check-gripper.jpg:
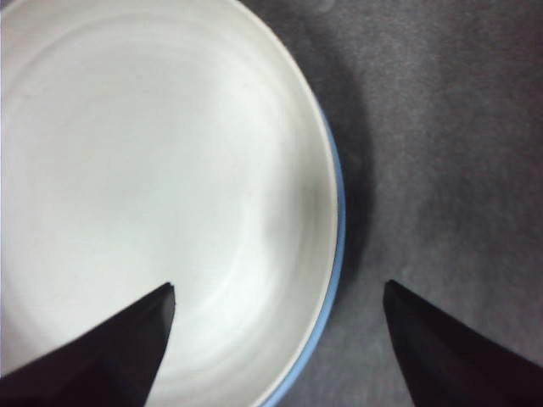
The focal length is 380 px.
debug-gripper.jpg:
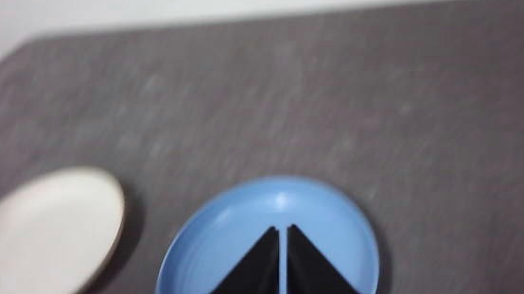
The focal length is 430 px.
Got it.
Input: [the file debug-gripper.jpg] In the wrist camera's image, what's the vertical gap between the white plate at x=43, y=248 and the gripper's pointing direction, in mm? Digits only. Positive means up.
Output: -212
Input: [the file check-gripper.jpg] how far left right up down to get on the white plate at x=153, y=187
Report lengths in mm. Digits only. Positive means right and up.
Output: -64, +8
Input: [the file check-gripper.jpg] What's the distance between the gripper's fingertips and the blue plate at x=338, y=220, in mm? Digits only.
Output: 43
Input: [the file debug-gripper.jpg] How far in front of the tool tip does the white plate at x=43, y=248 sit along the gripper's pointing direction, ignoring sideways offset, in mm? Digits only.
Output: 292
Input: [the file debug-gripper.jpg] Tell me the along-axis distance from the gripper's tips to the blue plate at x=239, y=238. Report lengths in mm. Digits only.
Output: 260
